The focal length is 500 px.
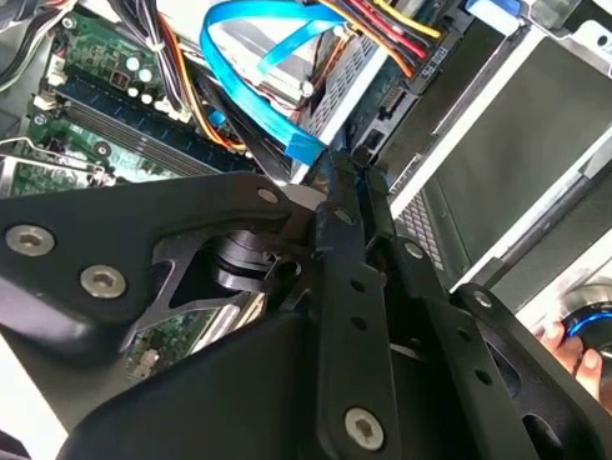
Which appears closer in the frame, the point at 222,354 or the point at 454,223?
the point at 222,354

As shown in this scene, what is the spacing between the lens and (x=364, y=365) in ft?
0.242

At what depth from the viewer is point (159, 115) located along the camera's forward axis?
314 mm

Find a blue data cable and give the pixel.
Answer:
(216, 50)

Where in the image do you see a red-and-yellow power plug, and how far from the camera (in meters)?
(397, 48), 0.161 meters

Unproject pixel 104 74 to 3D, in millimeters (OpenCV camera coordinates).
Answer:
(-127, -98, 309)

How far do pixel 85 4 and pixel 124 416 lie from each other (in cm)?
30.4

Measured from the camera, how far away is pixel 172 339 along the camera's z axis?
44.3cm

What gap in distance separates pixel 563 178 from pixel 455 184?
11.9 centimetres

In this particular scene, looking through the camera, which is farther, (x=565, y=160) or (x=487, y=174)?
(x=487, y=174)

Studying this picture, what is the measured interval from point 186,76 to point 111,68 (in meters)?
0.081

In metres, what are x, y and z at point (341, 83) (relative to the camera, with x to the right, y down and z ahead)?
(0.015, -0.063, 0.209)

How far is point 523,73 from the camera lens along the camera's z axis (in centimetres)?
27.1

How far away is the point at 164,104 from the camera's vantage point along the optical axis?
0.303 m

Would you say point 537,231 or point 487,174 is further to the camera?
point 487,174

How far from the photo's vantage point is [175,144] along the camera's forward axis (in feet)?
1.014

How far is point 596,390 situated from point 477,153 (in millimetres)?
244

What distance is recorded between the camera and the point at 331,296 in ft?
0.278

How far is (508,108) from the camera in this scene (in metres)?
0.270
